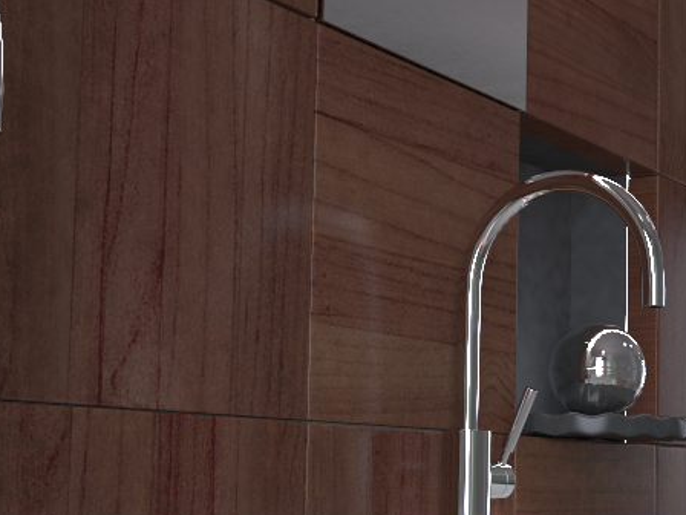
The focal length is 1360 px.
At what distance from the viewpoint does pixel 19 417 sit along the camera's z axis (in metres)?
0.84

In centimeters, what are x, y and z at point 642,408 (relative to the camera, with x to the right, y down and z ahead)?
(35, 18, 156)

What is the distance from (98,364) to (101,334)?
0.02m

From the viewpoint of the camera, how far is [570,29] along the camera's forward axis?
1.44m

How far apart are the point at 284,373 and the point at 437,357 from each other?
0.21 metres

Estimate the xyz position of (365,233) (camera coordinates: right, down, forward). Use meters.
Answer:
(0.02, -0.02, 1.13)

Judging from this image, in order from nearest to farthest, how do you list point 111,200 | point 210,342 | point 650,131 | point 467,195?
1. point 111,200
2. point 210,342
3. point 467,195
4. point 650,131

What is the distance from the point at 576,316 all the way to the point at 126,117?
0.84 m

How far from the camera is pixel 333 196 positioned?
110cm

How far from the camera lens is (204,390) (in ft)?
3.17

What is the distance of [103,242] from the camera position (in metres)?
0.90

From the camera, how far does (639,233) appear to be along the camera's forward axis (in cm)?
106

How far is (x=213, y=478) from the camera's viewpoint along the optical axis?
0.97 m

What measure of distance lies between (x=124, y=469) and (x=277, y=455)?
0.51 ft

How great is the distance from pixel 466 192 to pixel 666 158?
17.8 inches

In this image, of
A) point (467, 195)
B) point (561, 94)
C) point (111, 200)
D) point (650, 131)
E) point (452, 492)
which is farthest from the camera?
point (650, 131)

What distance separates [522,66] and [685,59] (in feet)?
1.35

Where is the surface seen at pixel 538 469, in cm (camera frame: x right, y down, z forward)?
(19, 21, 132)

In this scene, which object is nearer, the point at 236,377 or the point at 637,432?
the point at 236,377

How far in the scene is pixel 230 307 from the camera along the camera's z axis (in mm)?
994

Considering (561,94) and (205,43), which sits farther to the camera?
(561,94)

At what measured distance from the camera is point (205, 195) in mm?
983

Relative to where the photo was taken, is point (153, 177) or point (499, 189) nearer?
point (153, 177)
